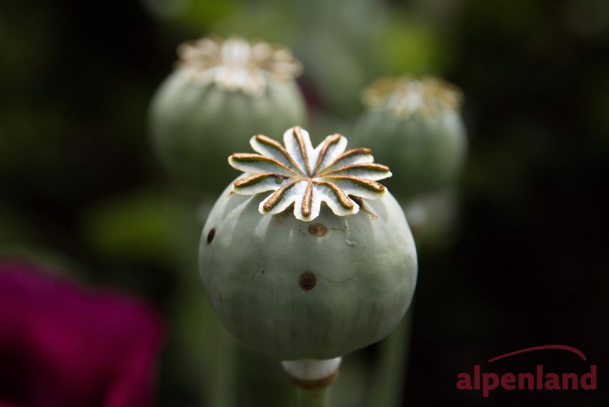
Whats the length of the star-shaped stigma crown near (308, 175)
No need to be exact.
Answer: Approximately 3 cm
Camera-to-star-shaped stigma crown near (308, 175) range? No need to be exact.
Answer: Approximately 23 cm
